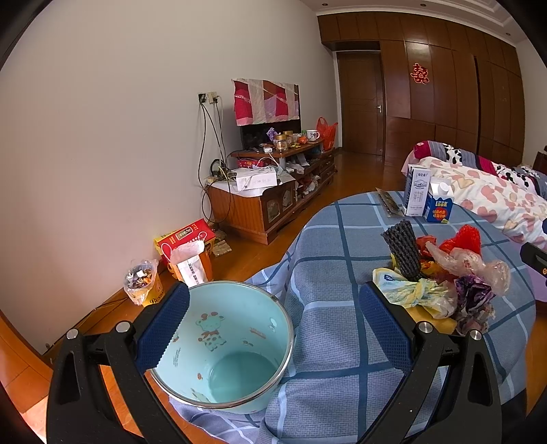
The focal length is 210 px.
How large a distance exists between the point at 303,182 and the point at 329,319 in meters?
1.65

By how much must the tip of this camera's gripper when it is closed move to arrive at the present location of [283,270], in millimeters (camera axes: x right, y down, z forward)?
(25, 94, 452)

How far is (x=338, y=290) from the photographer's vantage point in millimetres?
296

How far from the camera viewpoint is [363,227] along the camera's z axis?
44.7 centimetres

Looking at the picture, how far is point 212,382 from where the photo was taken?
0.36 metres

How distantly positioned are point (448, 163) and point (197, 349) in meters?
1.86

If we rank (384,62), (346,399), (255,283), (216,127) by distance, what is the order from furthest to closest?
(384,62)
(216,127)
(255,283)
(346,399)

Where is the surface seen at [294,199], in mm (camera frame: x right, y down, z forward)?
(159, -203, 1676)

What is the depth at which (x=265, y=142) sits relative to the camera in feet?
5.51

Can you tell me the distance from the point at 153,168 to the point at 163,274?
0.68m

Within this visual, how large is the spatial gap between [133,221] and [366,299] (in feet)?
4.34

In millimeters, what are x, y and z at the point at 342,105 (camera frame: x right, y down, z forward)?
(1358, -2381, 3569)

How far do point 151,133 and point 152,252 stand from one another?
763 mm

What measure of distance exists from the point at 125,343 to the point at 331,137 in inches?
90.33

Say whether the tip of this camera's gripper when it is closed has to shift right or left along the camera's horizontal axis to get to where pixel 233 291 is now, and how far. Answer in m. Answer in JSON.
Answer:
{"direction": "left", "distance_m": 0.071}

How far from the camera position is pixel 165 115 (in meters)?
1.08

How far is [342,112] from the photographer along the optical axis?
3.64 meters

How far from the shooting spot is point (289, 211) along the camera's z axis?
1628 millimetres

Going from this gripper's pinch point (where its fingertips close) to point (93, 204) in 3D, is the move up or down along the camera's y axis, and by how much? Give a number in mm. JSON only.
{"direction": "up", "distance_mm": 143}

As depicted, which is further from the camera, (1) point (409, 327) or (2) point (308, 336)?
(2) point (308, 336)

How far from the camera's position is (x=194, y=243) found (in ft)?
3.64

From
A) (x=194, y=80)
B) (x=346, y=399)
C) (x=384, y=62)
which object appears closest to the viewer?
(x=346, y=399)

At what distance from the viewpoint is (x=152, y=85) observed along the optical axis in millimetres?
920

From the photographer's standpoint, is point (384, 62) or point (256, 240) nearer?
point (256, 240)

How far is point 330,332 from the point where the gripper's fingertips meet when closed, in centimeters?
16.7

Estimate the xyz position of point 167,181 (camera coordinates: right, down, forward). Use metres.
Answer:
(-0.688, -0.281, 1.221)

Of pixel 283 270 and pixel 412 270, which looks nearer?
pixel 412 270
